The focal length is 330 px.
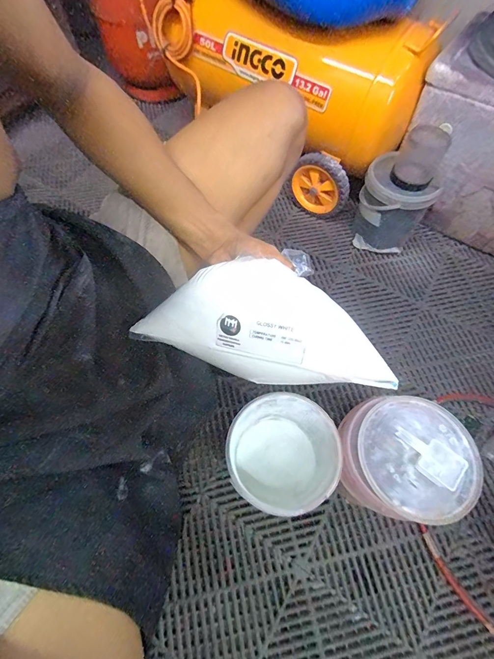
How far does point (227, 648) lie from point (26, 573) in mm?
395

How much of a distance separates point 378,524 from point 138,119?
0.689 metres

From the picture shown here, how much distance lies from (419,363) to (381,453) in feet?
1.101

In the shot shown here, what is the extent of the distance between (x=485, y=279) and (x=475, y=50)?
461mm

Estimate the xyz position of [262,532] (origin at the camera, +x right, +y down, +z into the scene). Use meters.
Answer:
(0.027, 0.340, 0.546)

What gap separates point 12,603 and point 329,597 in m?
0.462

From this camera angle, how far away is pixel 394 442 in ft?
1.436

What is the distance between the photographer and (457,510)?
401 mm

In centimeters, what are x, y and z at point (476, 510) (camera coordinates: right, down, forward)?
(39.3, 31.0, 55.8)

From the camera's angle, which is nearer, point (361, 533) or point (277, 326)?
point (277, 326)

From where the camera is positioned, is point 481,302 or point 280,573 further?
point 481,302

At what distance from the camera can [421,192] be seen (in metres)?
0.666

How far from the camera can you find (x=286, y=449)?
587 mm

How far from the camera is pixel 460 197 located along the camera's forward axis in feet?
2.448

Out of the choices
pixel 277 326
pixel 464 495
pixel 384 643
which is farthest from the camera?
pixel 384 643

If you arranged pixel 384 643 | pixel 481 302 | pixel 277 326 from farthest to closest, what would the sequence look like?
pixel 481 302
pixel 384 643
pixel 277 326

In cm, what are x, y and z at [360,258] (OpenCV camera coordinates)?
(28.8, -18.0, 82.5)

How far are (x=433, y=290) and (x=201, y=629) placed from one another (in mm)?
801

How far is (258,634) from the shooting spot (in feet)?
1.605

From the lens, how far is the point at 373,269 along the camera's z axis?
0.811 metres

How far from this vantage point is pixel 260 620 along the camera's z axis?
496 millimetres

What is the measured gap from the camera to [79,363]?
333 mm
